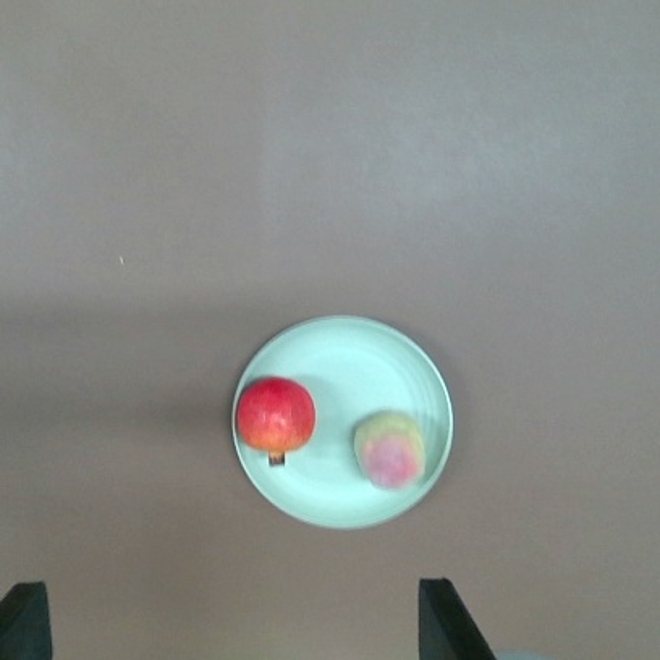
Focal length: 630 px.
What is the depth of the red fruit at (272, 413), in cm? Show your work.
Actual size ≈ 7.8 cm
Edges: (247, 388), (303, 444)
Apparent size = √((303 - 247)² + (444 - 388)²) = 79 px
Depth = focal length · actual size / apparent size = 630 · 7.8 / 79 = 62.2 cm
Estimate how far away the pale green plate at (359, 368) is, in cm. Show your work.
Actual size ≈ 22.4 cm
Edges: (342, 317), (342, 528)
Apparent size = 528 - 317 = 211 px
Depth = focal length · actual size / apparent size = 630 · 22.4 / 211 = 66.9 cm
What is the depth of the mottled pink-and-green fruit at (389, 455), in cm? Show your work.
Actual size ≈ 7.2 cm
Edges: (389, 413), (389, 487)
Apparent size = 487 - 413 = 74 px
Depth = focal length · actual size / apparent size = 630 · 7.2 / 74 = 61.3 cm
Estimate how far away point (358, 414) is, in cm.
65.6
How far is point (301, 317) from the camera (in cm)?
64.2
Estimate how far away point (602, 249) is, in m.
0.60
